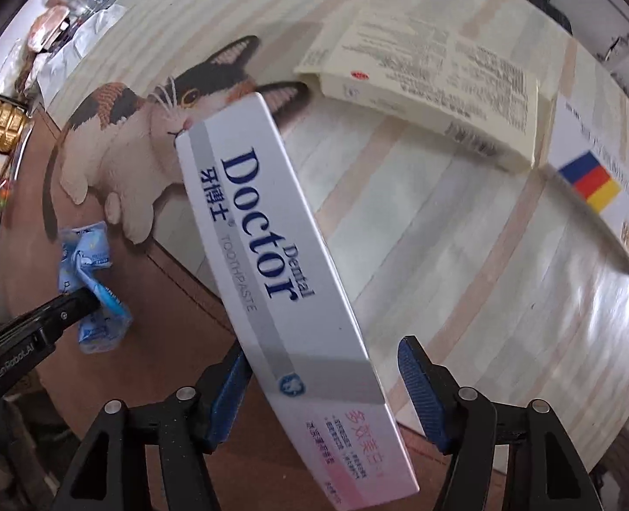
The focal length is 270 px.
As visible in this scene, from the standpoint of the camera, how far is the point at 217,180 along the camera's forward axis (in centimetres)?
9.0

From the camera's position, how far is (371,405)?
0.082 m

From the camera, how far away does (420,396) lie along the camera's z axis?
0.251 feet

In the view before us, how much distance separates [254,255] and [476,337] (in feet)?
0.579

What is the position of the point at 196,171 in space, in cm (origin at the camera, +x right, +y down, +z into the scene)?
(-4.5, -3.3, 9.2)

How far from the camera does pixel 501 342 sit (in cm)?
16.7

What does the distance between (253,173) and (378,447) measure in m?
0.111

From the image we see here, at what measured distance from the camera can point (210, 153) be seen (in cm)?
9.1

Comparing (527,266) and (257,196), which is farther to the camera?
(527,266)

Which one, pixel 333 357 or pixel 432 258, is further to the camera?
pixel 432 258

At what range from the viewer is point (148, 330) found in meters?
0.203

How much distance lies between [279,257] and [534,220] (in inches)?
8.17

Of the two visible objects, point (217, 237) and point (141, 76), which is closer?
point (217, 237)

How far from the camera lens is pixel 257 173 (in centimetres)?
8.9

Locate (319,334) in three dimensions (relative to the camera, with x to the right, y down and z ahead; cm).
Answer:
(0.2, 2.6, 8.5)

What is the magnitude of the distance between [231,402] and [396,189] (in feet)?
0.543

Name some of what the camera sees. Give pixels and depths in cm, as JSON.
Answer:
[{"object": "toothpaste box", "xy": [276, 258], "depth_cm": 8.8}]

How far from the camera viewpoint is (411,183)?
179 mm
